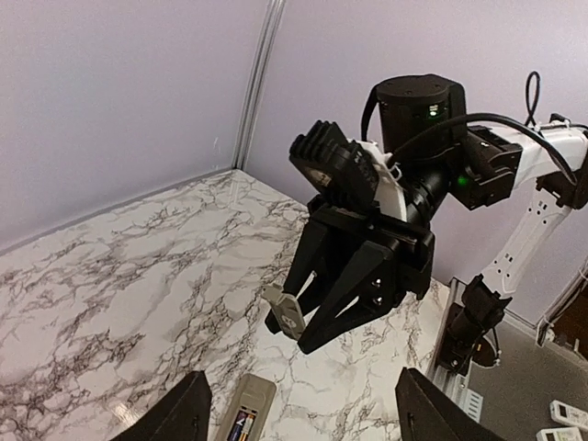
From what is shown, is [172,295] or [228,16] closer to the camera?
[172,295]

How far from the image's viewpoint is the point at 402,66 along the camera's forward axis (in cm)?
63.5

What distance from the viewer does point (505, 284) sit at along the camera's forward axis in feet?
1.426

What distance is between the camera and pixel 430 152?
0.224 meters

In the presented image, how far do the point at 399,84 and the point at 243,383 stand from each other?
38.1 cm

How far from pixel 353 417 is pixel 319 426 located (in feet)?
0.175

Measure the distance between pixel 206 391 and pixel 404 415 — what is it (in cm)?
6.6

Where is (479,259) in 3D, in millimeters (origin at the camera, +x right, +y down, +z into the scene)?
(450, 82, 688)

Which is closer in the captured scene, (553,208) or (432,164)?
(432,164)

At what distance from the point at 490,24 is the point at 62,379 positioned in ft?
3.247

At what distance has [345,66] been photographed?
2.328 feet

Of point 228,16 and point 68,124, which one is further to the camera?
point 228,16

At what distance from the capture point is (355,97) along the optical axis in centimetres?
72.9

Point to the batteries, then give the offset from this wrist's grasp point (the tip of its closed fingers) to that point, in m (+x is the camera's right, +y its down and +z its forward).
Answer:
(241, 424), offset (-0.071, 0.182, 0.220)

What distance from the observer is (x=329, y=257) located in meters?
0.226

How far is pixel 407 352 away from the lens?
0.500m

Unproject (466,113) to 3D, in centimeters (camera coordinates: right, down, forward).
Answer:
(13.8, -9.4, 22.1)

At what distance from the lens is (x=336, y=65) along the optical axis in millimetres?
722
